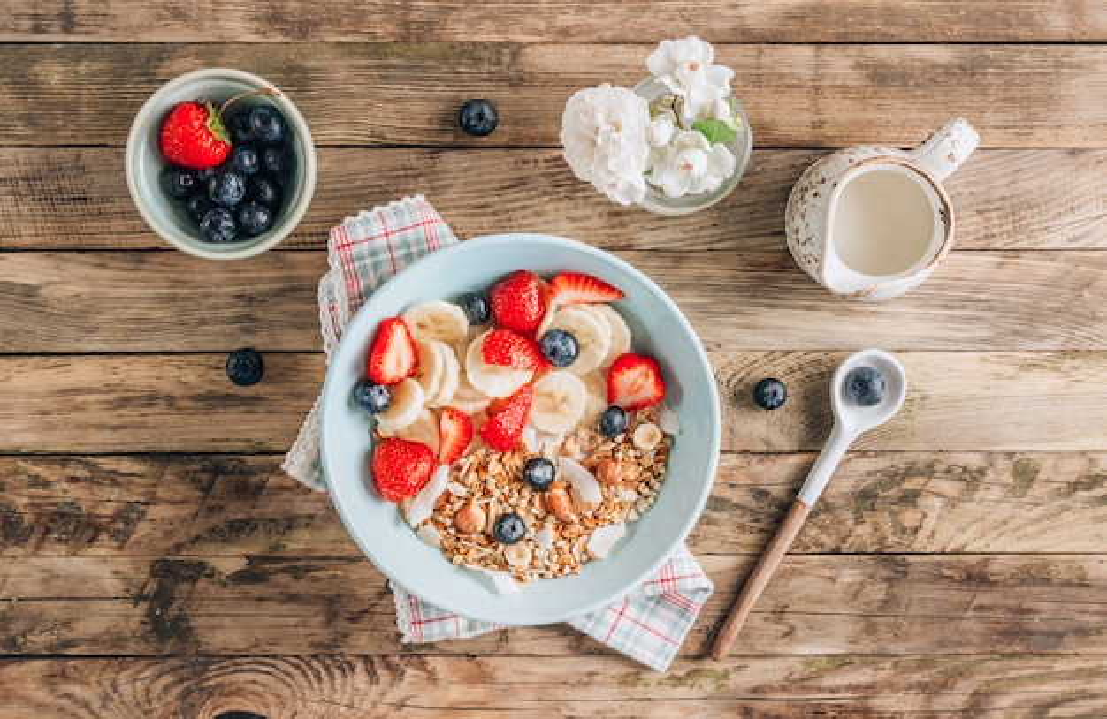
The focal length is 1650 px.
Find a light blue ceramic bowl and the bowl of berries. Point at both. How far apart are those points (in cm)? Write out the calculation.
Light blue ceramic bowl: at (642, 532), depth ≈ 71.4 cm
Bowl of berries: at (519, 428), depth ≈ 70.0 cm
Offset in the image plane ≈ 7.0 cm
Depth offset = 71.4 − 70.0 = 1.4 cm
Straight-line distance = √(offset in the image plane² + depth offset²) = √(7.0² + 1.4²) = 7.1 cm
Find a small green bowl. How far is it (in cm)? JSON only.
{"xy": [154, 163], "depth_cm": 71.0}
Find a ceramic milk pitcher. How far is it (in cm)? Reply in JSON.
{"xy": [877, 214], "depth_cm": 72.1}
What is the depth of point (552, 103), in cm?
75.0
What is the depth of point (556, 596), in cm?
70.7
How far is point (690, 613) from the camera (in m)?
0.77
